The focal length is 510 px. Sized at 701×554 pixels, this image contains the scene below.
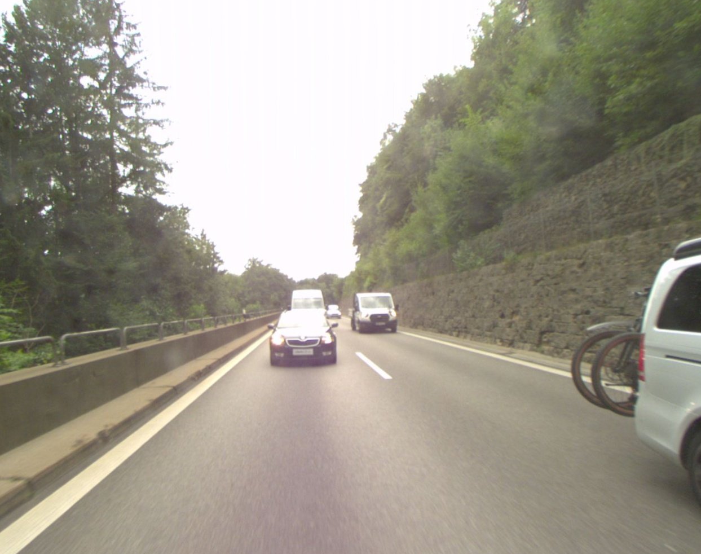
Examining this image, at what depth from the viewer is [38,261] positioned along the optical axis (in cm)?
1912

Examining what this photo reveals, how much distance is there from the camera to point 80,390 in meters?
6.60

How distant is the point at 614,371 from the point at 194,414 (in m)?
5.95

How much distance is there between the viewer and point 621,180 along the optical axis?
14814mm

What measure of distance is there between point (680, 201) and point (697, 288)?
9367 mm

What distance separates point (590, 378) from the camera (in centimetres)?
480

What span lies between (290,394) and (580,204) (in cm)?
1084

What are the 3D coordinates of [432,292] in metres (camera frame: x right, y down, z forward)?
(4.19, 0.87, 27.54)

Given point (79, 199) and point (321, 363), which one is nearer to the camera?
point (321, 363)

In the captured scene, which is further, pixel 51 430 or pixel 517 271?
pixel 517 271

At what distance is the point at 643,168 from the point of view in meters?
13.8

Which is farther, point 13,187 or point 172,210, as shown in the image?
point 172,210

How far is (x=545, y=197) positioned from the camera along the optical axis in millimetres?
19079

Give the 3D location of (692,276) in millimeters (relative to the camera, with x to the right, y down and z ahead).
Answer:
(2377, 14, 3877)

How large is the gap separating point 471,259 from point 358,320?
9.14m

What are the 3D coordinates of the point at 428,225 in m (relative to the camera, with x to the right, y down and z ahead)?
(4.78, -3.16, 33.71)

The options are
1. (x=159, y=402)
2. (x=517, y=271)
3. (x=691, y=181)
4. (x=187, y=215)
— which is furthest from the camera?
(x=187, y=215)

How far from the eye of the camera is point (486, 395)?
8.90m

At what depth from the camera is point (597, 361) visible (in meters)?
4.69

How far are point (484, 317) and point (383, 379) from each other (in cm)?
900

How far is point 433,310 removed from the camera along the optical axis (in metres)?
26.3

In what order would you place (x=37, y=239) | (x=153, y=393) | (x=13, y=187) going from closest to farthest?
(x=153, y=393) → (x=13, y=187) → (x=37, y=239)

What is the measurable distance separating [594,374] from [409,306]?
1090 inches
